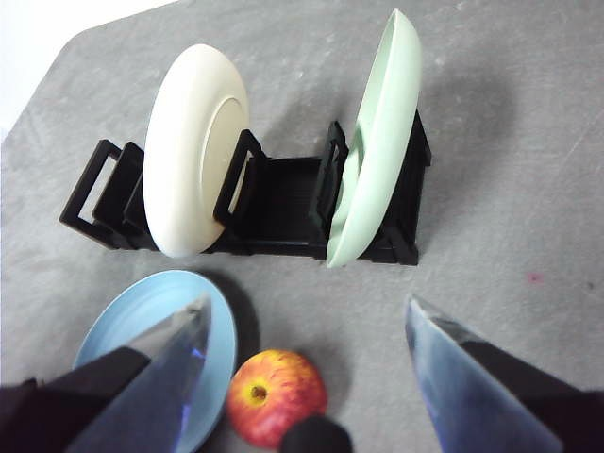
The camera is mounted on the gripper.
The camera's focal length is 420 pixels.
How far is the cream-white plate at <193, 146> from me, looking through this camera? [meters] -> approx. 0.332 m
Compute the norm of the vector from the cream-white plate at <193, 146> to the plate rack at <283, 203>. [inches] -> approx. 5.9 in
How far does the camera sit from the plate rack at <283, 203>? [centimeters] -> approx. 46.4 cm
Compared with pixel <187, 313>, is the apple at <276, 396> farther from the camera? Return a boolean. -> true
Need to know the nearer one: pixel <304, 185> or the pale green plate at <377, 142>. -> the pale green plate at <377, 142>
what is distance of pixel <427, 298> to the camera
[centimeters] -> approx. 35.6 cm
